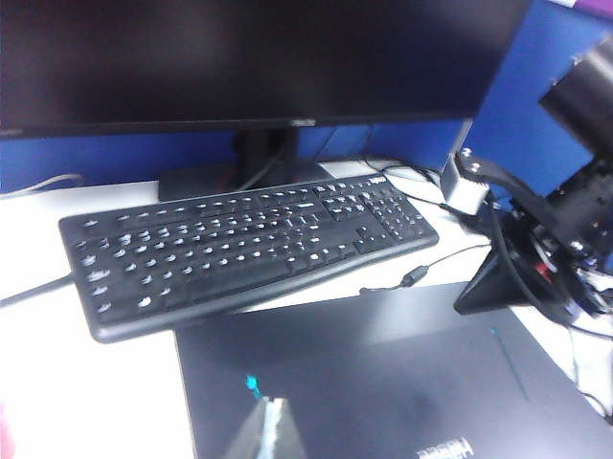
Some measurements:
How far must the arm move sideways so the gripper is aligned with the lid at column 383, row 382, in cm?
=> 6.6 centimetres to the right.
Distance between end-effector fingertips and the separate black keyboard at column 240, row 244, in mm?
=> Roughly 375 millimetres.
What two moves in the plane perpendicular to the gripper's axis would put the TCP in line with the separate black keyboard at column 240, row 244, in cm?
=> 7.3 centimetres to the left / 15.8 centimetres down.
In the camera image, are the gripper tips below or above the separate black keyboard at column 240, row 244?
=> Below.
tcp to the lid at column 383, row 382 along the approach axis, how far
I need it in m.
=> Roughly 0.200 metres.
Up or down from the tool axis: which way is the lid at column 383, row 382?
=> Down.
